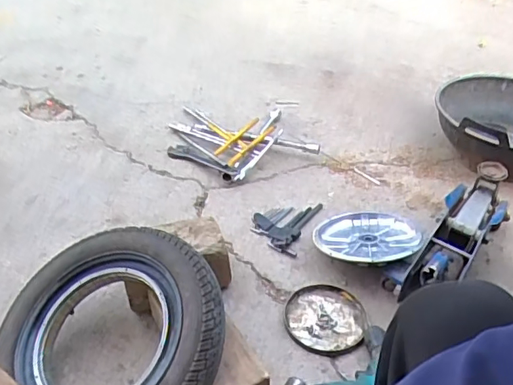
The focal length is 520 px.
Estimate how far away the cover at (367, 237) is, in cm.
103.5
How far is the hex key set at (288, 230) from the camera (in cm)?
111.7
